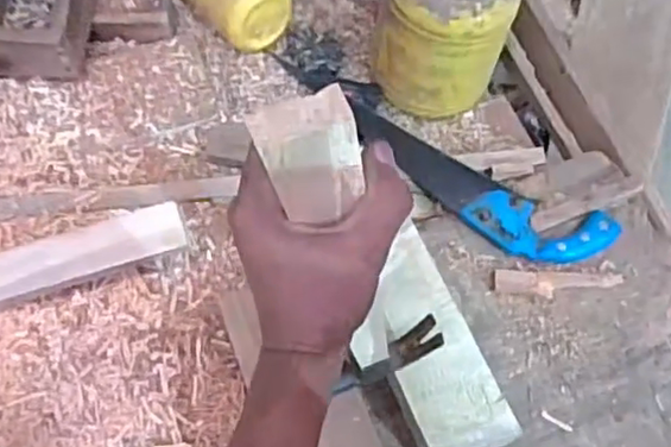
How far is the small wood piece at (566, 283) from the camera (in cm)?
83.7
